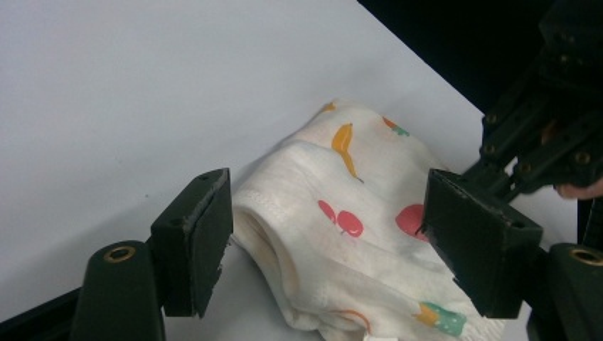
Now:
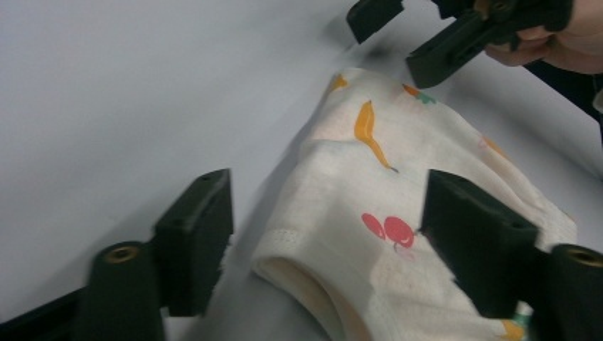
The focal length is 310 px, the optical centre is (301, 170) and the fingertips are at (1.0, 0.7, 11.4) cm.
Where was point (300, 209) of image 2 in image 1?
[266, 179]
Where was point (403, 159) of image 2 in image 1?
[371, 175]
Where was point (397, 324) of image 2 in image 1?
[324, 280]
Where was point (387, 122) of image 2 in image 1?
[363, 144]
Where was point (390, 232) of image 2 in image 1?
[341, 222]
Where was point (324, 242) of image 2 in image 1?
[280, 206]
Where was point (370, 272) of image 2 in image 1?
[313, 237]
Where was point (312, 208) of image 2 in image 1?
[276, 180]
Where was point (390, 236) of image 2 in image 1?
[340, 224]
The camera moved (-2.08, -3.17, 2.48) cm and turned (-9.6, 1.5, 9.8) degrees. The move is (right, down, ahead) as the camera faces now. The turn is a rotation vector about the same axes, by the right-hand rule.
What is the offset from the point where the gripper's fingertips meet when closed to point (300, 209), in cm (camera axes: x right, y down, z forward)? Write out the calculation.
In image 1: (266, 179)
Lens distortion: small
Corrected for the turn = (266, 179) rotated by (9.6, -1.5, -9.8) degrees = (255, 134)
Parallax in y = 134 − 209 = -75 px
Pixels from centre = 134 − 170 = -36 px
Depth = (focal length × move down − pixels from centre × move ahead) / parallax = (310 × (-3.17) − (-36) × 2.48) / (-75) = (-982.7 − (-89.28)) / (-75) = -893.42 / (-75) = 11.9 cm
Right of the camera = (x − centre x) × depth / focal length = (300 − 301) × 11.9 / 310 = 0.0 cm
Down from the camera = (y − centre y) × depth / focal length = (209 − 170) × 11.9 / 310 = 1.5 cm
From the fingertips = (right, down, depth) − fingertips = (0.0, 1.5, 11.9) − (1.0, 0.7, 11.4) = (-1.0, 0.8, 0.5) cm
Would closing now pinch that exact spot? yes
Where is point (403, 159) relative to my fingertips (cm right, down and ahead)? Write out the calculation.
In image 1: (371, 175)
Lens distortion: small
Corrected for the turn = (371, 175) rotated by (9.6, -1.5, -9.8) degrees = (359, 112)
Parallax in y = 112 − 159 = -47 px
Pixels from centre = 112 − 170 = -58 px
Depth = (focal length × move down − pixels from centre × move ahead) / parallax = (310 × (-3.17) − (-58) × 2.48) / (-47) = (-982.7 − (-143.84)) / (-47) = -838.86 / (-47) = 17.8 cm
Right of the camera = (x − centre x) × depth / focal length = (403 − 301) × 17.8 / 310 = 5.9 cm
Down from the camera = (y − centre y) × depth / focal length = (159 − 170) × 17.8 / 310 = -0.6 cm
From the fingertips = (right, down, depth) − fingertips = (5.9, -0.6, 17.8) − (1.0, 0.7, 11.4) = (4.9, -1.3, 6.4) cm
Would closing now pinch that exact spot? no
